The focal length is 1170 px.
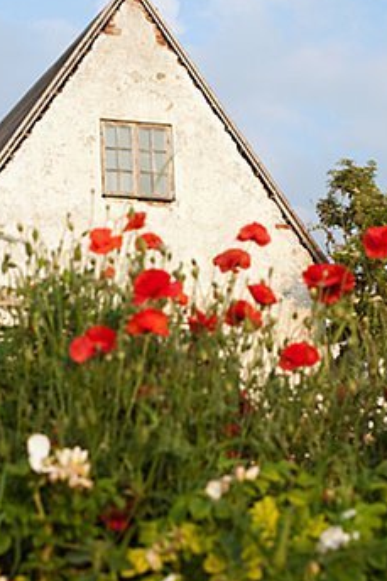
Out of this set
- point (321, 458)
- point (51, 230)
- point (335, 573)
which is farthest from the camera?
point (51, 230)

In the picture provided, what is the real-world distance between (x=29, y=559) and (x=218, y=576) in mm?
513

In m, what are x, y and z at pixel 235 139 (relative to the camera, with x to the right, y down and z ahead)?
(0.47, -1.69, 13.07)

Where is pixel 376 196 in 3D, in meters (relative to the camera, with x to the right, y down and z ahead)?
(2.53, -1.30, 16.34)

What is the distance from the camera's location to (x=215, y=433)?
138 inches

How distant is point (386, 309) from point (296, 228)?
8179 millimetres

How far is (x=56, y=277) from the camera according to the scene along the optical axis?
3819 mm

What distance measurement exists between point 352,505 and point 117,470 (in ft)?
2.15

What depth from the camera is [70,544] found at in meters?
3.02

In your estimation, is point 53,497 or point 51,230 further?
point 51,230

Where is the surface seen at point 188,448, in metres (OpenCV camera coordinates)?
(-0.01, 0.43, 3.16)

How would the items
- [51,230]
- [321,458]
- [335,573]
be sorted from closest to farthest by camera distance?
[335,573] → [321,458] → [51,230]

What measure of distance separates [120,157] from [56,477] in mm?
9933

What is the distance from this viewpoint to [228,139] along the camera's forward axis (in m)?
13.1

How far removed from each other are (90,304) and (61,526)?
2.80ft

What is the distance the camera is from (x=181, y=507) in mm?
3029

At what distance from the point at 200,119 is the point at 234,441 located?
994cm

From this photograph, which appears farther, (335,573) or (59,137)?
(59,137)

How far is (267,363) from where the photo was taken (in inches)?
172

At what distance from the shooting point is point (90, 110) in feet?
41.1

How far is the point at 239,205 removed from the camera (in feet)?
42.6

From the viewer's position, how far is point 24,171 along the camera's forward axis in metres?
12.1

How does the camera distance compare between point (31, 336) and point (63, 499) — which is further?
point (31, 336)
